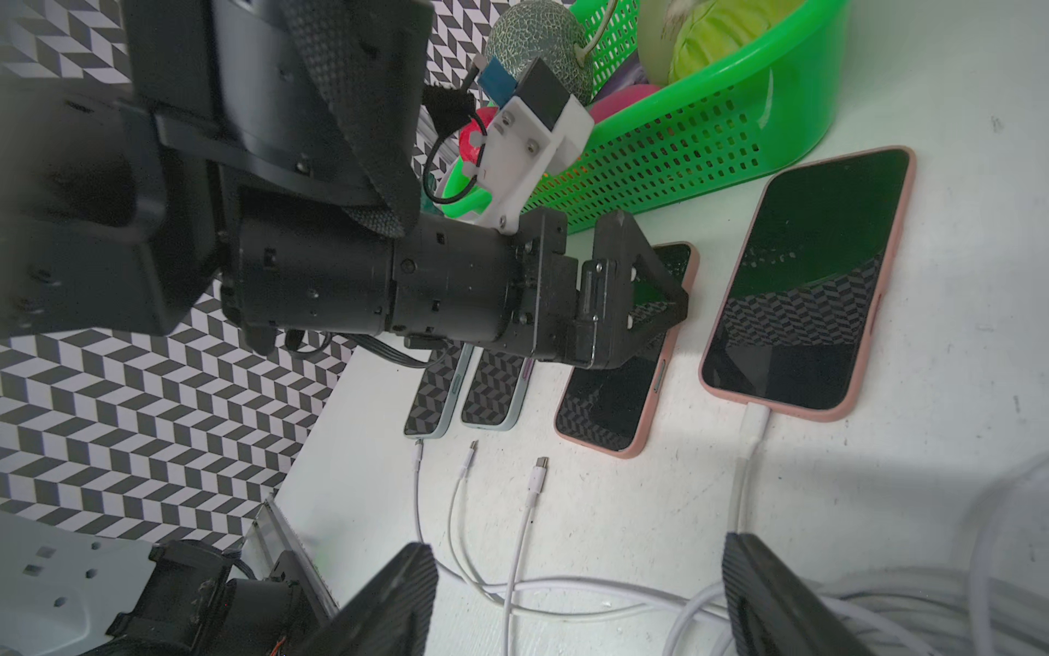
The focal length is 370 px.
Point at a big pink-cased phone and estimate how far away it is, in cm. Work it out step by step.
Pixel: (807, 283)
Edge pixels: (771, 409), (839, 156)
Size in pixels = √((839 - 771)² + (409 - 156)²) = 262 px
Physical size ≈ 14.7 cm
Distance from the camera = focal length · physical size / size in pixels = 370 · 14.7 / 262 = 20.8 cm
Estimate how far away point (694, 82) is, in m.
0.193
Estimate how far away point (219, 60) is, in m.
0.104
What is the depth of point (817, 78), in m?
0.197
